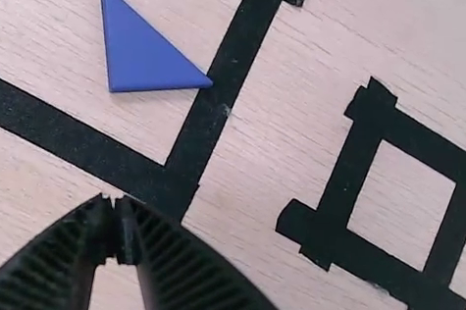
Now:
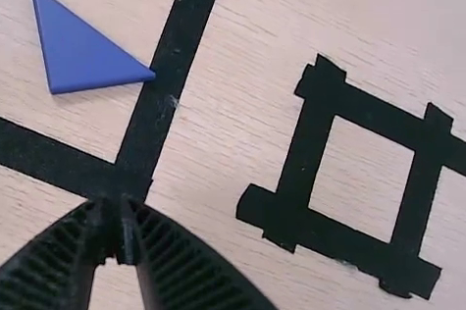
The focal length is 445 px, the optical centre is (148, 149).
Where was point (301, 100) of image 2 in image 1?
[350, 121]
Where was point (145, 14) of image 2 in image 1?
[206, 22]
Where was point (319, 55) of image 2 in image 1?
[372, 78]
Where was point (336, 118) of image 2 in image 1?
[383, 142]
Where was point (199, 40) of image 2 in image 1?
[256, 52]
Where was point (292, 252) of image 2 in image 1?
[327, 270]
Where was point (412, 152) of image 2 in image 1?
[454, 184]
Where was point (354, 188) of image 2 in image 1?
[393, 214]
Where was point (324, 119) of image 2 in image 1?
[370, 142]
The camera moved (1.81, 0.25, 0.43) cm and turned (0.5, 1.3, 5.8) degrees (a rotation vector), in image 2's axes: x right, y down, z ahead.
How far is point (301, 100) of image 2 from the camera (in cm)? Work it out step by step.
Same point in image 1: (350, 121)
Lens distortion: small
With the camera's turn undone = (350, 121) rotated by (-0.5, -1.3, -5.8) degrees = (334, 106)
Disparity in x = 334 - 301 = 33 px
Pixels from centre = 334 - 148 = 186 px
Depth = (focal length · move right - pixels from centre · move ahead) / disparity = (445 · 1.81 - 186 · 0.43) / 33 = (805.45 - 79.98) / 33 = 725.47 / 33 = 22.0 cm
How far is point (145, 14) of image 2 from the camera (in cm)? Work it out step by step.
Same point in image 1: (206, 22)
Lens distortion: small
With the camera's turn undone = (206, 22) rotated by (-0.5, -1.3, -5.8) degrees = (183, 22)
Disparity in x = 183 - 145 = 38 px
Pixels from centre = 183 - 148 = 35 px
Depth = (focal length · move right - pixels from centre · move ahead) / disparity = (445 · 1.81 - 35 · 0.43) / 38 = (805.45 - 15.05) / 38 = 790.4 / 38 = 20.8 cm
